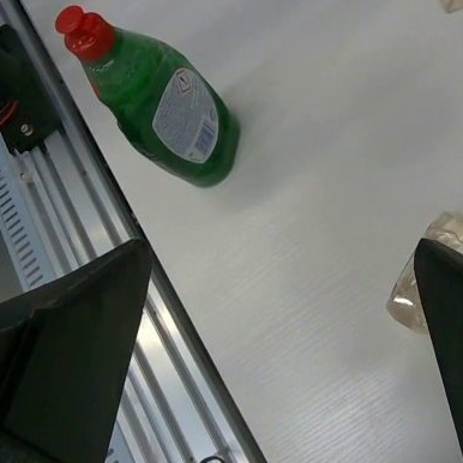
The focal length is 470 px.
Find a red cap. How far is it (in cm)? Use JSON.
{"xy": [88, 40], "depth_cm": 29.1}
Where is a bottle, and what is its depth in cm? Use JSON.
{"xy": [170, 115], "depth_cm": 36.2}
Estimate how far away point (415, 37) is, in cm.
44.2
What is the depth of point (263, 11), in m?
0.506
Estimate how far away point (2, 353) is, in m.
0.073
